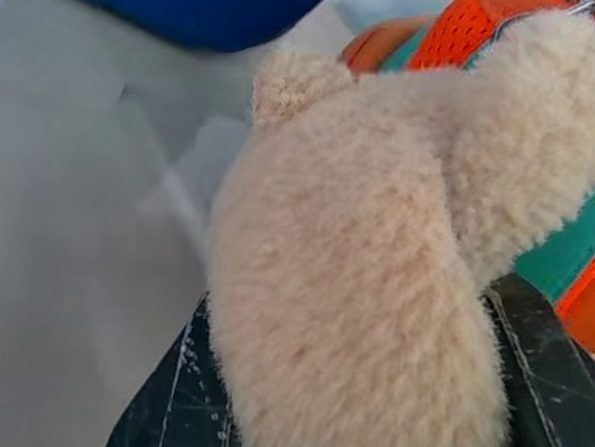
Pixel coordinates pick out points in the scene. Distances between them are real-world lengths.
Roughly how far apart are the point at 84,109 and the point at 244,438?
0.558ft

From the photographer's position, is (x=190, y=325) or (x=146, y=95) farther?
(x=146, y=95)

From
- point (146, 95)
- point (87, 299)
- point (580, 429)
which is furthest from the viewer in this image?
point (146, 95)

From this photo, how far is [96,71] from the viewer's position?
0.23 metres

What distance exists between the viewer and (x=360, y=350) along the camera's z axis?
2.40 inches

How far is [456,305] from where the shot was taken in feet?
0.20

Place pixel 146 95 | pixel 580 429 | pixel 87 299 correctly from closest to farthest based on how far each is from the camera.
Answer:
pixel 580 429, pixel 87 299, pixel 146 95

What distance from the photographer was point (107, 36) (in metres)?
0.25

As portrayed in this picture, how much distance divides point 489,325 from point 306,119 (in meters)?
0.03

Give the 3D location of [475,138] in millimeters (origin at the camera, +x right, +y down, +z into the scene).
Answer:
(20, -9, 67)

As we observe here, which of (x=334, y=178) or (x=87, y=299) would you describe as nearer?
(x=334, y=178)

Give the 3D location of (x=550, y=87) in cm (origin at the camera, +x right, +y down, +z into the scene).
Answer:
(2.8, -1.5, 6.8)

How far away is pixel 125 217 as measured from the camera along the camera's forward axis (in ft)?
0.59

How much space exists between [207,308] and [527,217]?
0.125ft

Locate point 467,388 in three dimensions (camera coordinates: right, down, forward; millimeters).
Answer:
(17, 16, 60)

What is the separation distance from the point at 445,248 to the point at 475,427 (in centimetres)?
1.8

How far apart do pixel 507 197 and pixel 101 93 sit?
183 mm

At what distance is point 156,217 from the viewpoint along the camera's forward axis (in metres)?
0.19

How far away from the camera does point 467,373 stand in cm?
6.0

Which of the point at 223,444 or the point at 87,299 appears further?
the point at 87,299

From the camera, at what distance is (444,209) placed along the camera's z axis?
6.6 cm

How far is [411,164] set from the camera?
0.07m

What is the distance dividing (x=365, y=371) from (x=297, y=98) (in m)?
0.04
